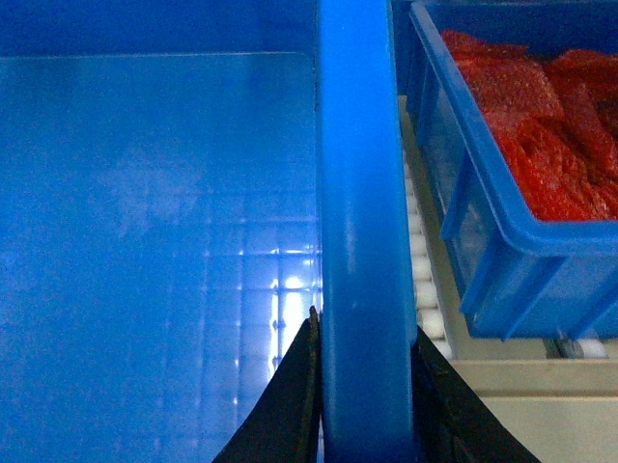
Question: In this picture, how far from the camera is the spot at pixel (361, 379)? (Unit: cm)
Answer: 7.1

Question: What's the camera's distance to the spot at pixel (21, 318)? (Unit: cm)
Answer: 23.1

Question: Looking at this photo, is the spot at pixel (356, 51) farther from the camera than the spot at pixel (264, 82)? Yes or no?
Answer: No.

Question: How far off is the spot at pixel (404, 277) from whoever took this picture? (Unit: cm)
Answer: 7.3

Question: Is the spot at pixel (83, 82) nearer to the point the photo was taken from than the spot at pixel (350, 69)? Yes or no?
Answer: No.

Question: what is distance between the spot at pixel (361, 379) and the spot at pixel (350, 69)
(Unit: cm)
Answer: 6.3

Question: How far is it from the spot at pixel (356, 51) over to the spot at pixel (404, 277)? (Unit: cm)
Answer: 4.9

